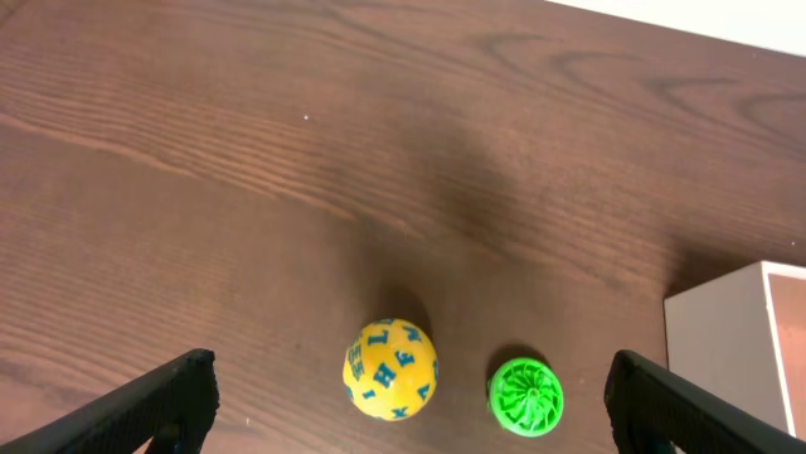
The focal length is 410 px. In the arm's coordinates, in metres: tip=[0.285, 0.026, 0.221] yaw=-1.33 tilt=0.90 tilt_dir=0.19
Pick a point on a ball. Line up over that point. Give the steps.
Ball: pixel (391, 373)
Spot straight below the gripper: (387, 403)
Offset right in the image: about 0.002 m
Offset up in the image: about 0.016 m
Image right, in the arm's axes = (cos(yaw), sin(yaw)) = (cos(-1.33), sin(-1.33)) = (0.238, -0.971)
Image up, in the arm's axes = (-sin(yaw), cos(yaw)) = (0.971, 0.238)
Move = offset right * image right + offset up * image up = 0.002 * (0.238, -0.971) + 0.016 * (0.971, 0.238) = (0.016, 0.002) m
Target = tip + move = (0.285, 0.026) + (0.016, 0.002) = (0.301, 0.028) m
Length of the move = sqrt(0.016^2 + 0.002^2) = 0.016 m
Lined up to begin with (within 0.02 m)? 0.016 < 0.02, so yes
